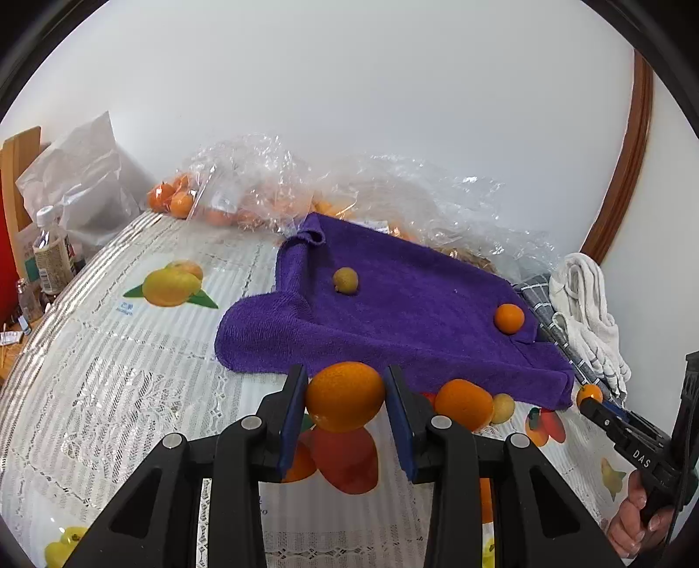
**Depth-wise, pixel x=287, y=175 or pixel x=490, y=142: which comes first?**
Pixel x=287, y=175

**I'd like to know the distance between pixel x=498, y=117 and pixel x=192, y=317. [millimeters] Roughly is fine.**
Roughly 559 mm

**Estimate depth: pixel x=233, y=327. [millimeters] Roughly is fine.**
Roughly 162 mm

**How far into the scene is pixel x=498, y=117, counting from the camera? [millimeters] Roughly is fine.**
Roughly 346 mm

